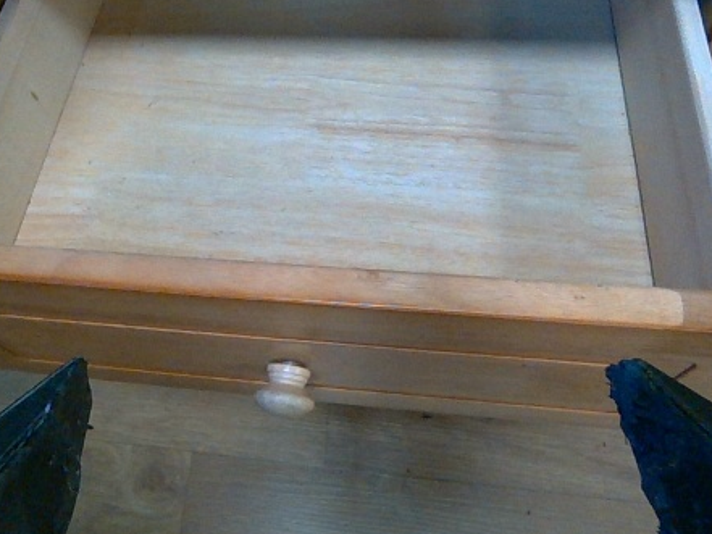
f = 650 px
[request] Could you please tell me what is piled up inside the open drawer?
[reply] Nothing, the drawer is empty.
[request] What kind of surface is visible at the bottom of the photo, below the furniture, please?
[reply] A wood-look plank floor
[request] How far does the drawer seen at (257, 286) sit to either side of the jaws?
[reply] left: 1.9 cm
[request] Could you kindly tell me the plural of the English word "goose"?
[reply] It is "geese".
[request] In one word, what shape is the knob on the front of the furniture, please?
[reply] Round
